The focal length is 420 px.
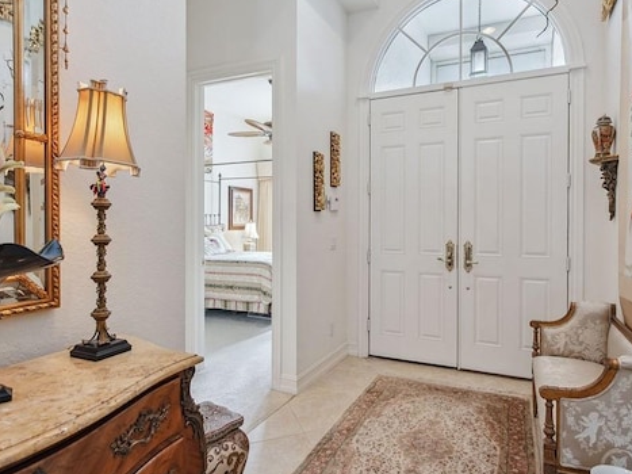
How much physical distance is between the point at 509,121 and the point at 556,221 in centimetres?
88

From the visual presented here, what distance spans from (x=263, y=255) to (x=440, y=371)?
3265 millimetres

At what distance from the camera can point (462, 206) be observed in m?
3.48

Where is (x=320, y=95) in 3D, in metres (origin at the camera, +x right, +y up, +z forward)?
(0.04, 1.16, 3.42)

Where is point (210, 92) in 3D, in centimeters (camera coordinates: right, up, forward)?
(-159, 220, 650)

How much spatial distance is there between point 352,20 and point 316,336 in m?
2.89

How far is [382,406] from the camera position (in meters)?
2.87

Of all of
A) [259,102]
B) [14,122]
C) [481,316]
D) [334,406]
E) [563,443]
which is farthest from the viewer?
[259,102]

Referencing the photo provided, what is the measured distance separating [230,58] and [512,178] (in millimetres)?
2436

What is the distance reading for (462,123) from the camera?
11.4 ft

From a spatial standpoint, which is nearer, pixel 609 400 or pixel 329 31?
pixel 609 400

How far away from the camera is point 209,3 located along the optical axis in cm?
345

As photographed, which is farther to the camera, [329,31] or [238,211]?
[238,211]

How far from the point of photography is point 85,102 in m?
1.30

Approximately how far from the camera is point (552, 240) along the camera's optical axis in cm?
319

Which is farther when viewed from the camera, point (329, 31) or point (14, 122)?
point (329, 31)

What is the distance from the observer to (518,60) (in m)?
3.32

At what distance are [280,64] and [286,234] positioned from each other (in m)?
1.27

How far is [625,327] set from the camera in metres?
2.20

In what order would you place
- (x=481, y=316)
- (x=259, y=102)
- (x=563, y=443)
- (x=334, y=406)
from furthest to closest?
(x=259, y=102) > (x=481, y=316) > (x=334, y=406) > (x=563, y=443)

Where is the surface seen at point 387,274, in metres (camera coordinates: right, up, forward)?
(0.66, -0.34, 3.83)

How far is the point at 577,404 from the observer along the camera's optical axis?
5.18ft

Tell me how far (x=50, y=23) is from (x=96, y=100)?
371mm
